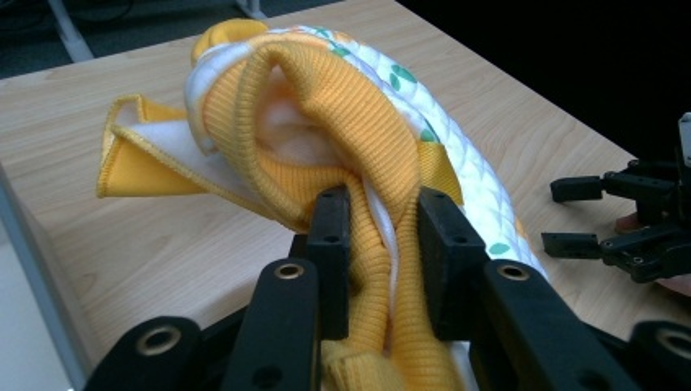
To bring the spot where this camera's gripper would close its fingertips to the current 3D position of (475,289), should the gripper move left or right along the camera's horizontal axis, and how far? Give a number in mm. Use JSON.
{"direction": "right", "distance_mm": 18}

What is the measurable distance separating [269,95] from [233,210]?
20.1 cm

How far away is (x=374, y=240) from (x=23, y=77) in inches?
15.98

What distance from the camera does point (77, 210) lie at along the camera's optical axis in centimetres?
25.8

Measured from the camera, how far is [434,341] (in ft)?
0.268

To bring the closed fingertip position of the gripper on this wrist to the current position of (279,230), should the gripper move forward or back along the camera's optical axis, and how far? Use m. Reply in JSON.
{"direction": "forward", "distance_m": 0.162}

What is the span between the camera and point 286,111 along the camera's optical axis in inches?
3.80

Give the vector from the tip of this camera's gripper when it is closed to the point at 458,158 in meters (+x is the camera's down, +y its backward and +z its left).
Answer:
(-0.021, -0.020, -0.033)

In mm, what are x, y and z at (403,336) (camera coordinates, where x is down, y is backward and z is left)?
(33, -84, -14)

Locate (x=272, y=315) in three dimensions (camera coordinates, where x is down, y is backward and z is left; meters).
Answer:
(0.020, -0.059, 0.012)

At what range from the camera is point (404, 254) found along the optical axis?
93 mm

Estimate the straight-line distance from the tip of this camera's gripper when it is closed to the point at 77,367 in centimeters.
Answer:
12.0

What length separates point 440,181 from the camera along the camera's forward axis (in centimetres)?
11.2

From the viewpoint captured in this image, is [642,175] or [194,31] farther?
[194,31]

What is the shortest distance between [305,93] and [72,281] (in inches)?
9.18

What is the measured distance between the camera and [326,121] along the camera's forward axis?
91mm

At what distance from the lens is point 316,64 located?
0.088m

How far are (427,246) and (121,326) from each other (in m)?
0.217

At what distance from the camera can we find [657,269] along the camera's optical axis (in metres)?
0.245

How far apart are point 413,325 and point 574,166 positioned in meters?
0.383

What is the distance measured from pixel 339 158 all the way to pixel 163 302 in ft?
0.625

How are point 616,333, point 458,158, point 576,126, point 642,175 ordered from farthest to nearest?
point 576,126 → point 642,175 → point 616,333 → point 458,158

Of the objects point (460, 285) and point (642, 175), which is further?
point (642, 175)

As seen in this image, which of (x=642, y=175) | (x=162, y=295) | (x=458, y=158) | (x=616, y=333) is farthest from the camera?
(x=642, y=175)

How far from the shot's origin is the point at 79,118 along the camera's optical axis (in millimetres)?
310

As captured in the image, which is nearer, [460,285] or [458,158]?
[460,285]

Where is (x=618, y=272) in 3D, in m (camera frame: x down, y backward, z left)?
(0.067, -0.305, -0.237)
